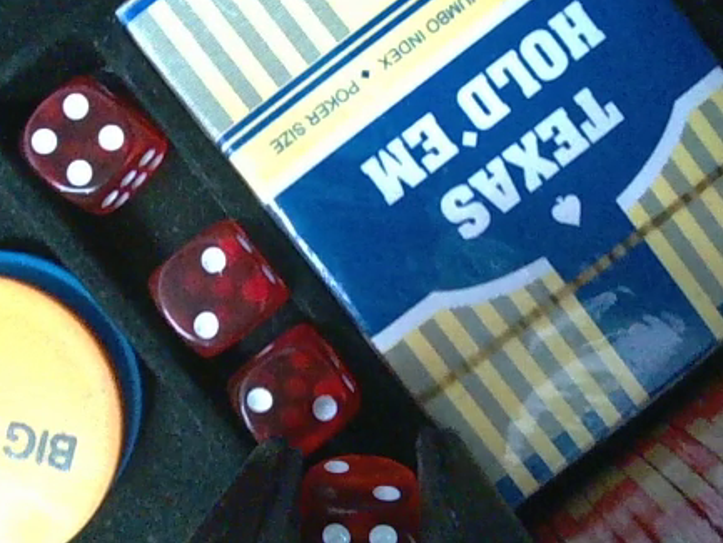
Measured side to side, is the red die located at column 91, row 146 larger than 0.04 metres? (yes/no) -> no
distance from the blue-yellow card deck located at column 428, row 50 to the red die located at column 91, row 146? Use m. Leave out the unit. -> 0.050
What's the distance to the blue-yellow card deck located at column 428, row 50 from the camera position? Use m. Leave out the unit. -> 0.091
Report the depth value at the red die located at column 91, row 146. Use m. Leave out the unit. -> 0.095
